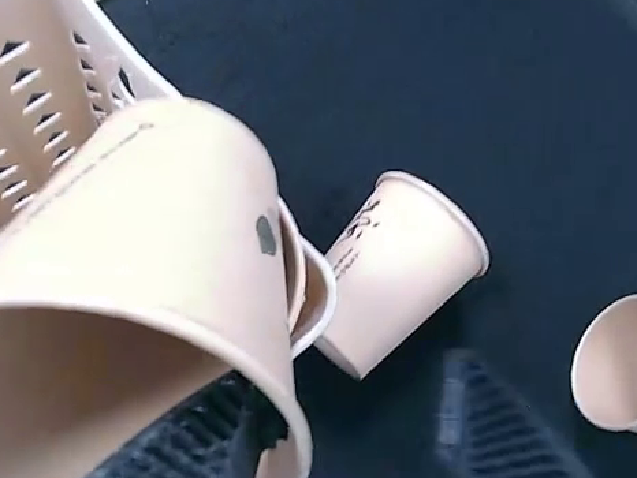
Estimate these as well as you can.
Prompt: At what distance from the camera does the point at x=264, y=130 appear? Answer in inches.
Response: 14.4

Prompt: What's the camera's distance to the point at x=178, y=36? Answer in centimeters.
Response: 37.3

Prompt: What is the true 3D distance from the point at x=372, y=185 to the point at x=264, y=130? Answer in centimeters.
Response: 7.1

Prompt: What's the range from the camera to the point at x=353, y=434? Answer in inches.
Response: 12.7

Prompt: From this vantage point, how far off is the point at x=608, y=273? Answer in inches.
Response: 14.7

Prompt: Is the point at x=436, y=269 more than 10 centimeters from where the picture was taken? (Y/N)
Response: Y

